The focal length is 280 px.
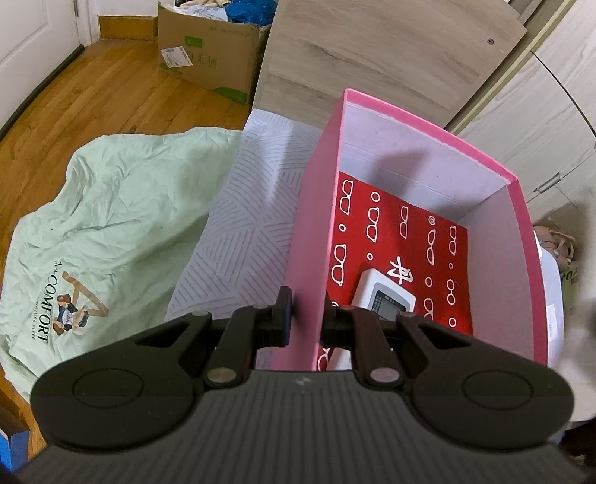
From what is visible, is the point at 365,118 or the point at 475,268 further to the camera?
the point at 475,268

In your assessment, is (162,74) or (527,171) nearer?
(527,171)

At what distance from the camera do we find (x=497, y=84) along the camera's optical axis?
415 mm

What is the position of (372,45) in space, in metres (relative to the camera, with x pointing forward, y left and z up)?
(0.459, -0.144, 0.375)

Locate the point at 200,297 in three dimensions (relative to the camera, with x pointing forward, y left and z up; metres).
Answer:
(0.188, 0.073, -0.048)

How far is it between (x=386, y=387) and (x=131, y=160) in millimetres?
689

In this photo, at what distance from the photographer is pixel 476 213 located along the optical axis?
10.91 inches

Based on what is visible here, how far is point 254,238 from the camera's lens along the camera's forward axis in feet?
0.74

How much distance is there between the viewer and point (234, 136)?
26.47 inches

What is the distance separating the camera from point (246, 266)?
211 mm

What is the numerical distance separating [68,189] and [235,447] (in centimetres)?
64.2

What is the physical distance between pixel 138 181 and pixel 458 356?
26.23 inches

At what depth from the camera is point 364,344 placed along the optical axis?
74 mm

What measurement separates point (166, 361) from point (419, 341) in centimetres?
7.0

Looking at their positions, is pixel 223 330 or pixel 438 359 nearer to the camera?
pixel 438 359

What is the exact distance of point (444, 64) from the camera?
0.44 meters

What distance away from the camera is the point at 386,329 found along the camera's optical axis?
0.280ft

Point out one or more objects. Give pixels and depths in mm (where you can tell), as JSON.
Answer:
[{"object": "pink box", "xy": [313, 238]}, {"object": "small grey screen", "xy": [389, 308], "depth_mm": 207}, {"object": "wooden panel", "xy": [373, 56], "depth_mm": 481}, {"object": "wooden floor", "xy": [75, 104]}, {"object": "cardboard carton", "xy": [208, 56], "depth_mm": 636}, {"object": "white striped cloth", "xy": [242, 223], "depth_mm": 228}]
